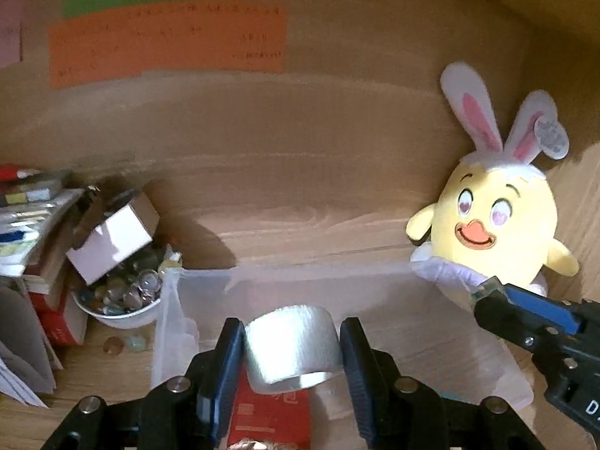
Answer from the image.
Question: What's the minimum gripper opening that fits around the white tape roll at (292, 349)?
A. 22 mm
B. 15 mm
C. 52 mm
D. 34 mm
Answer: D. 34 mm

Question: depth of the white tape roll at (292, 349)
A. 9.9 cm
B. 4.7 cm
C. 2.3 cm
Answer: A. 9.9 cm

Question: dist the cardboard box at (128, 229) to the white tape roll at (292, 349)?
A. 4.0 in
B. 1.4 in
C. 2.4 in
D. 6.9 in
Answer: D. 6.9 in

